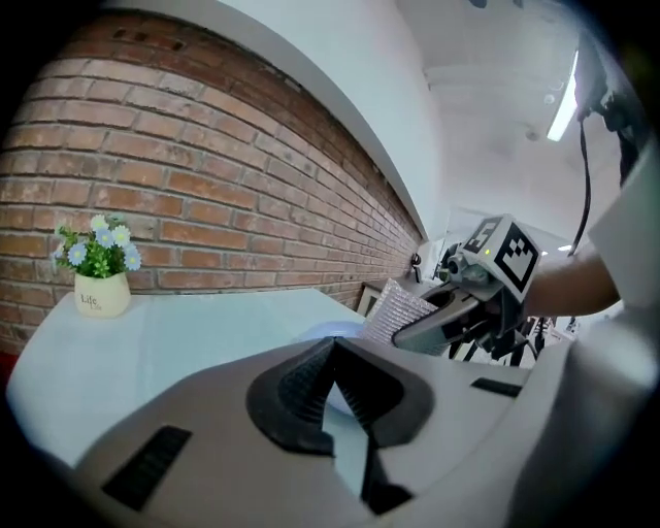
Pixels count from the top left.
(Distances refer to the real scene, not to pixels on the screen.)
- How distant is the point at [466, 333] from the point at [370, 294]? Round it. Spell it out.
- Thirty-seven inches.
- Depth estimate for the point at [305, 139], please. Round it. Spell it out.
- Seventeen inches.
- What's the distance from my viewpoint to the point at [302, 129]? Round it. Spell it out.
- Seventeen inches.
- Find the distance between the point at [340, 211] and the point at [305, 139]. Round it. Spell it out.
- Thirteen inches.
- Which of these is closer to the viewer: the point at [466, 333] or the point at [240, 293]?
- The point at [466, 333].
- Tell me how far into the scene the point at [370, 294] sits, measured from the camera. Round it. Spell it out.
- Forty-one inches.
